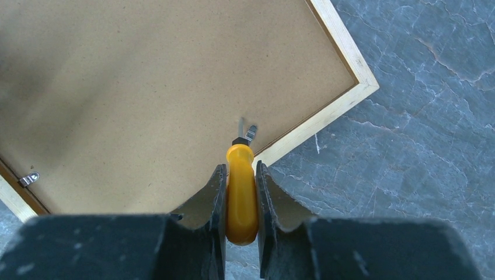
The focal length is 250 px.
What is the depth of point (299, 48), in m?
0.235
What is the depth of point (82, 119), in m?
0.226
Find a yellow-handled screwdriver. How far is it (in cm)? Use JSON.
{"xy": [244, 202], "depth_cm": 8.8}
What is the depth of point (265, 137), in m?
0.244
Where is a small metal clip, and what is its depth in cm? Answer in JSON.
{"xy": [31, 178], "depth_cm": 22.8}
